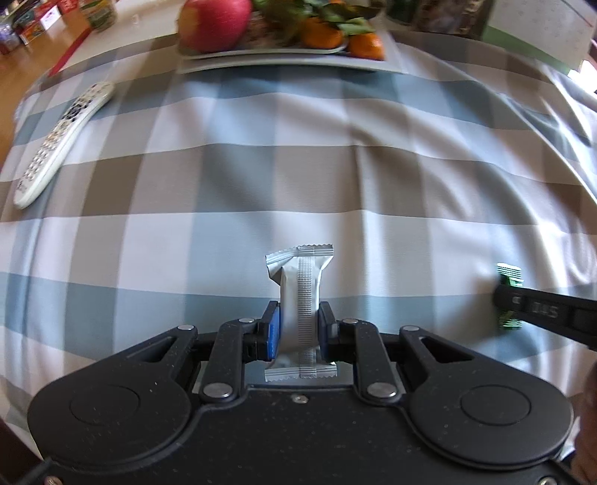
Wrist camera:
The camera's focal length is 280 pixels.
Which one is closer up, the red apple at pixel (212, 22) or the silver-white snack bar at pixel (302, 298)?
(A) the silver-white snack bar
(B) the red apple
A
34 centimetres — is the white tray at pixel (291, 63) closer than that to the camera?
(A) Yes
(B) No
A
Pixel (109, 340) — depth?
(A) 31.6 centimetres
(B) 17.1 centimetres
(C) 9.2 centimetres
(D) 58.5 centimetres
B
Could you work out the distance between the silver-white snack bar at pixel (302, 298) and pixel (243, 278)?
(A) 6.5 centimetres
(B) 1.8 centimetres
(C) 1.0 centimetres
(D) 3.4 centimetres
A
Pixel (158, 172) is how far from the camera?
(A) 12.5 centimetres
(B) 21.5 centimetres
B
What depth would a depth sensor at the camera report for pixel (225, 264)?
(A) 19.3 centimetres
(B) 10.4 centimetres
A
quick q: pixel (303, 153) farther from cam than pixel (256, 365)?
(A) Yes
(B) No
A
